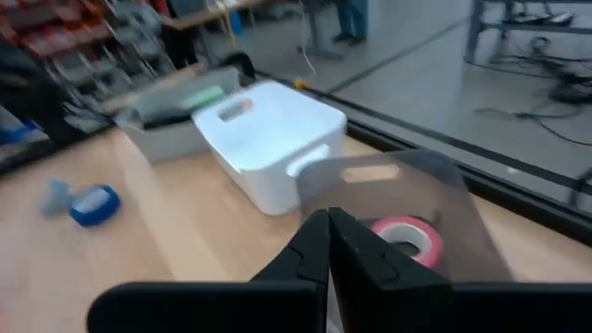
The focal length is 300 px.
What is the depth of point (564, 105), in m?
1.709
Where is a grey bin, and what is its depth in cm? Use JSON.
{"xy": [165, 143], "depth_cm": 48.1}
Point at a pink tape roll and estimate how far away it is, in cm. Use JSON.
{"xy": [401, 229], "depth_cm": 28.0}
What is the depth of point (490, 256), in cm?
26.0
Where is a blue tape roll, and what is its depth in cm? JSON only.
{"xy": [95, 203], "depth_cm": 40.6}
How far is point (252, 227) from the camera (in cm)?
35.2
